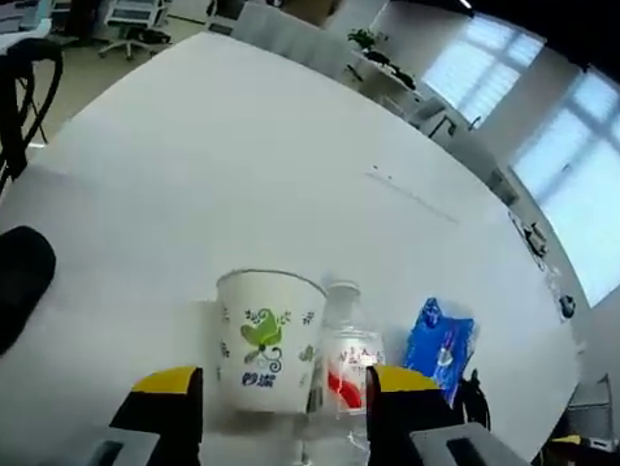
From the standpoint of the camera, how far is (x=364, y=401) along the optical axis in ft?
0.460

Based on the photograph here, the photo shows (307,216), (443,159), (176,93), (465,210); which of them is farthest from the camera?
(443,159)

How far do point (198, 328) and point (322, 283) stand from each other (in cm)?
12.5

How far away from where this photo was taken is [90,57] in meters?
1.585

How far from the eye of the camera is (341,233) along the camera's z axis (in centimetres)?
31.9

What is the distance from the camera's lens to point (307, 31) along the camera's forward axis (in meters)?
0.830

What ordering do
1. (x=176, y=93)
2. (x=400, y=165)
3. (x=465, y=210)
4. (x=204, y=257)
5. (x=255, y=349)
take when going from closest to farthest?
(x=255, y=349) → (x=204, y=257) → (x=176, y=93) → (x=400, y=165) → (x=465, y=210)

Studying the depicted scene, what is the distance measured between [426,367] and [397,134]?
0.722 m

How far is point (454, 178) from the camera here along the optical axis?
0.851 meters

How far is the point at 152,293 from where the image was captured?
0.168 metres

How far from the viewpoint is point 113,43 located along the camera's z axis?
1738mm

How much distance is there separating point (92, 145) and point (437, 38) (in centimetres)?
515.7

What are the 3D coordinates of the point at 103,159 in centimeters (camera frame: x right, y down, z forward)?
(-20.3, -7.8, 21.0)

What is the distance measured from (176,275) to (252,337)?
91 mm

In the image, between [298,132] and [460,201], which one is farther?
[460,201]

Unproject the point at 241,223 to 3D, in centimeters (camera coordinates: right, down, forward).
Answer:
(-6.4, -0.9, 25.1)

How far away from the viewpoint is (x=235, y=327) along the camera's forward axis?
138mm

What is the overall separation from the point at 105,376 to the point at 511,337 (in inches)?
24.86

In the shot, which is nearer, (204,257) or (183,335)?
(183,335)

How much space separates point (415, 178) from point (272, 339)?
0.557 meters

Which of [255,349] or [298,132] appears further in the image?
[298,132]

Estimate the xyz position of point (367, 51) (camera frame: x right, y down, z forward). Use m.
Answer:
(0.775, -2.305, 2.893)

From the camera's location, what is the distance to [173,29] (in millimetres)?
2864
